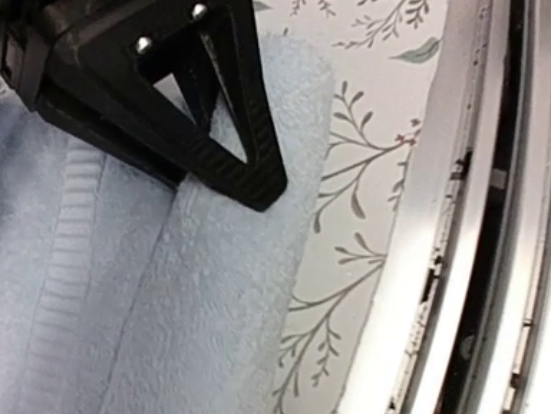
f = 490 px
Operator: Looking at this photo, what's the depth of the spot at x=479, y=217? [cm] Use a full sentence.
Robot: Measured from the camera, the spot at x=479, y=217 is 19.5 centimeters away.
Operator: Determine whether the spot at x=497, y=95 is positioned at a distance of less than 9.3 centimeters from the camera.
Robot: no
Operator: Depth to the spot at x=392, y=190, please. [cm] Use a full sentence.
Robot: The spot at x=392, y=190 sits 19.0 centimeters from the camera.
